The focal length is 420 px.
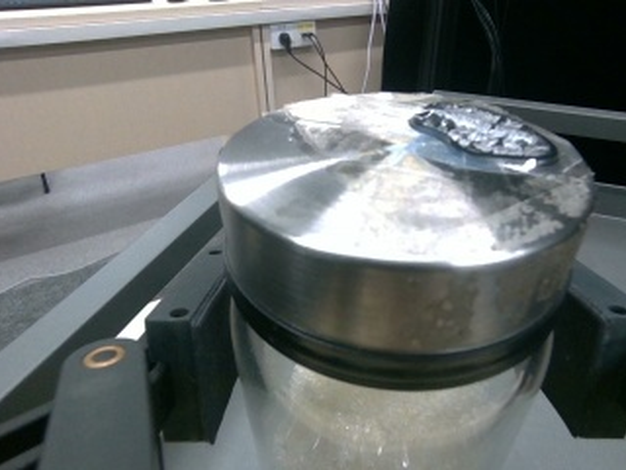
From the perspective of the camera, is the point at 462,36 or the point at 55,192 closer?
the point at 462,36

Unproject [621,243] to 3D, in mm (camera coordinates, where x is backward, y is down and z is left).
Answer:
(-235, 5, -181)

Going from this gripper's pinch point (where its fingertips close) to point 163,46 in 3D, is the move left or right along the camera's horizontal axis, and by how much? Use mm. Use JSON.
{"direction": "left", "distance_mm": 601}

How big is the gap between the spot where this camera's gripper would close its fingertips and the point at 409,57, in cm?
110.9

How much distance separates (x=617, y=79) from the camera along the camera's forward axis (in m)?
0.814

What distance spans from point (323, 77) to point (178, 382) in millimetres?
2375

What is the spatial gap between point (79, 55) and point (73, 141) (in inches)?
12.30

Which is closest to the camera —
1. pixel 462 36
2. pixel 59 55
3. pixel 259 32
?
pixel 462 36

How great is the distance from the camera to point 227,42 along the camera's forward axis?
184.7 centimetres

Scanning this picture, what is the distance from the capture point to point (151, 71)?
1707mm

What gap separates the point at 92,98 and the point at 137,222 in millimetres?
537

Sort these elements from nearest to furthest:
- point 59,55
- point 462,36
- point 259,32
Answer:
point 462,36 < point 59,55 < point 259,32

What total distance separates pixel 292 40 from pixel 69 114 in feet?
3.526

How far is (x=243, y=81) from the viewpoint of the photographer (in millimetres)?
1964

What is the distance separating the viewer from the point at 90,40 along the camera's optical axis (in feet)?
5.050

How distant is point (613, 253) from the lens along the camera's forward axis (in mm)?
230

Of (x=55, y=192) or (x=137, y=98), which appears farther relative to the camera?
(x=55, y=192)

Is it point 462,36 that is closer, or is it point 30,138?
point 462,36

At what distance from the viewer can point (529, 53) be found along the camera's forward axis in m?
0.970

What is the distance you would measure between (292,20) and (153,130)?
33.40 inches

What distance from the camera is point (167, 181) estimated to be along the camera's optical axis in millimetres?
2246

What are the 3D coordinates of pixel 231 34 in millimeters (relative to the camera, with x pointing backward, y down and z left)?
(-1841, -863, 346)

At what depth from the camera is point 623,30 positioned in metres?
0.778

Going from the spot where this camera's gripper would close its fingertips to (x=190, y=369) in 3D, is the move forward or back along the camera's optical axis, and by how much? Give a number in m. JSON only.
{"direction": "back", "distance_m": 0.042}

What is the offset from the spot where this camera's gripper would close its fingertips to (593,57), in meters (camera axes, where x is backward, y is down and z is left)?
(-0.732, -0.379, -0.571)

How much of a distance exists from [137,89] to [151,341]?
1.860m

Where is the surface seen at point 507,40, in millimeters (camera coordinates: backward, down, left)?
(-1004, -479, -479)
